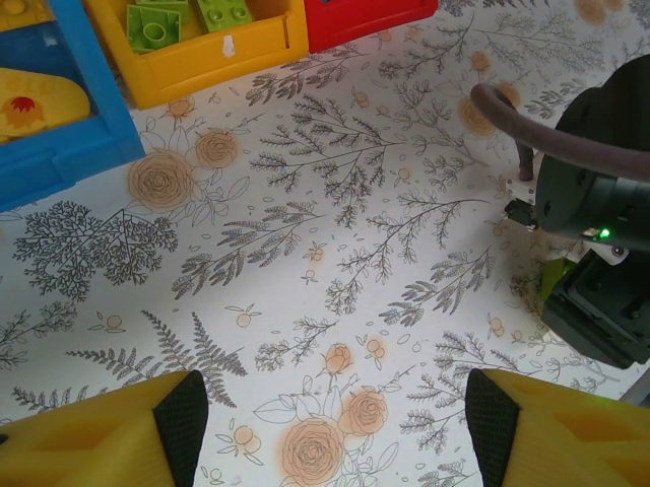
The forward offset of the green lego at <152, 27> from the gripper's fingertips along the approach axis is 8.4 inches.
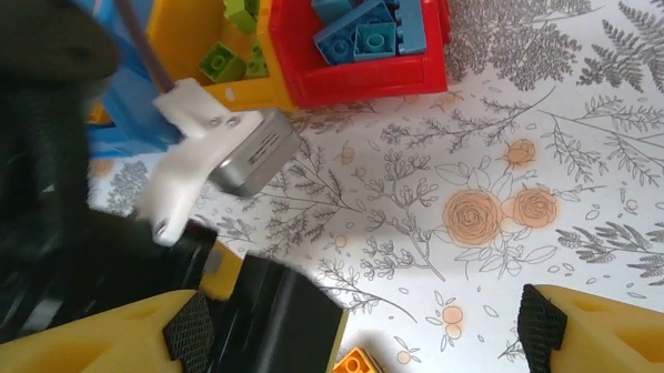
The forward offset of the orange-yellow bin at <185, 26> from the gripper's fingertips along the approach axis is 13.2 inches.
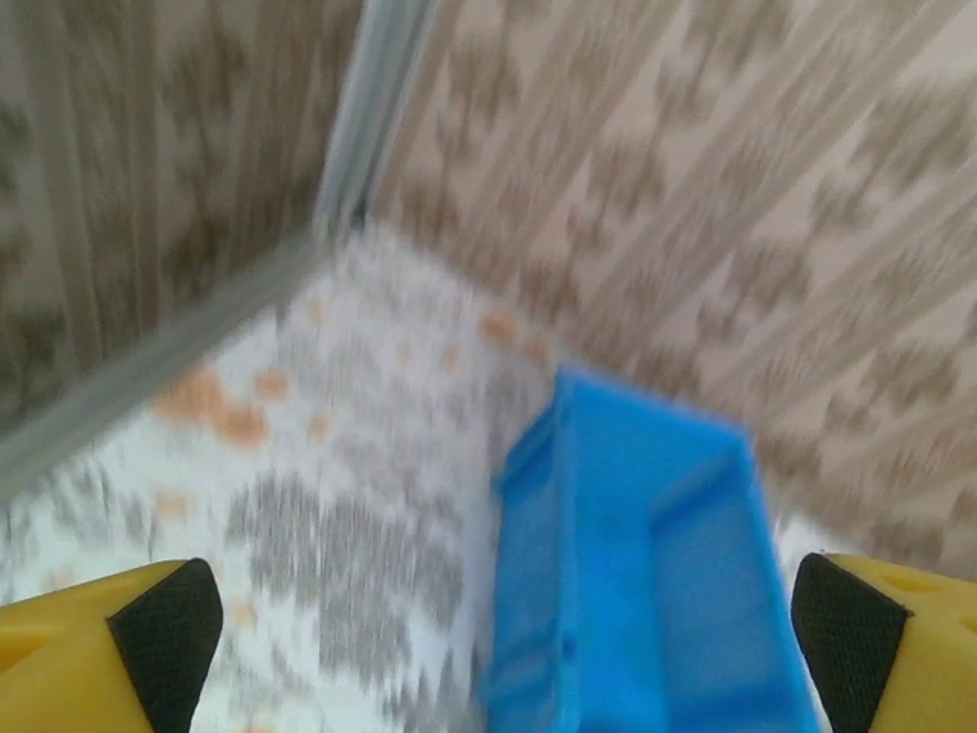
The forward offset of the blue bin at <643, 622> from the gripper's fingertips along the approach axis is 9.1 inches.
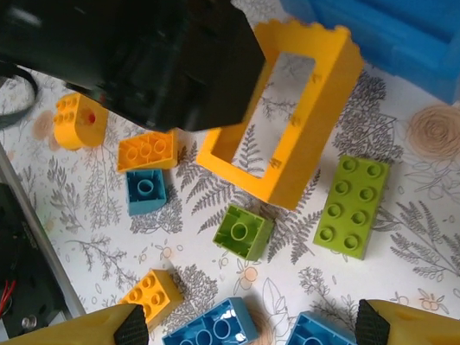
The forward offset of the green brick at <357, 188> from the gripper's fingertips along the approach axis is 5.0 inches.
